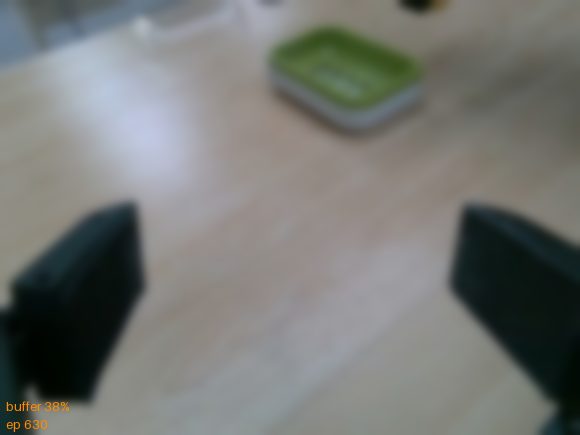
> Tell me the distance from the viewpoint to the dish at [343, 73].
396 mm
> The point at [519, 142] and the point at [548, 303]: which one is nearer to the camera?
the point at [548, 303]
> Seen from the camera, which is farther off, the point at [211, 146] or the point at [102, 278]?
the point at [211, 146]
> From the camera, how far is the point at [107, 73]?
437 mm
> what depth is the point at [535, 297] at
77 mm
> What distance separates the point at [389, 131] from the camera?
348 mm
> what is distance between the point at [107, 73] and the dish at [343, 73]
267 mm
